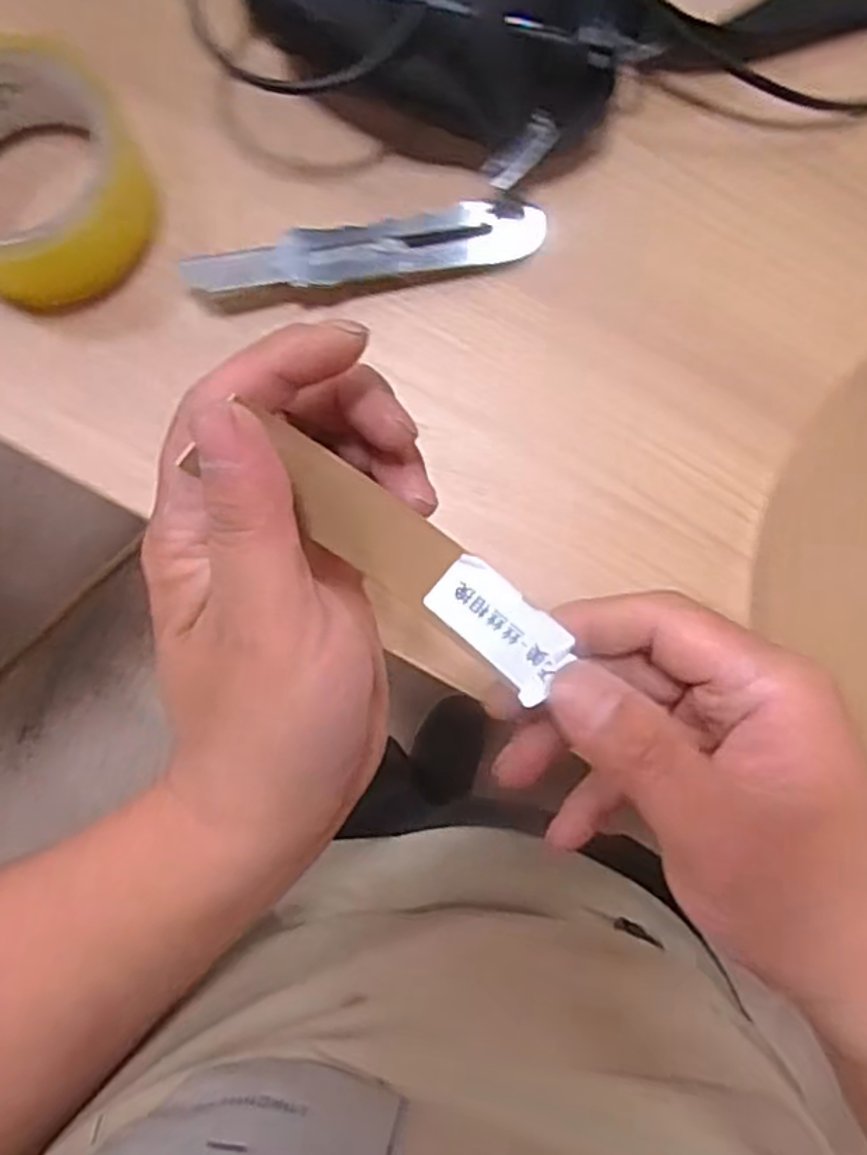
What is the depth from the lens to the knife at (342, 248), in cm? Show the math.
Edge pixels: (181, 271), (548, 227)
True size across the line of sight: about 16.9 cm
Size in pixels = sqrt((548 - 181)^2 + (271 - 227)^2) = 370 px
Focal length: about 830 px
Distance from the camera = focal length * true size / size in pixels = 830 * 16.9 / 370 = 37.9 cm
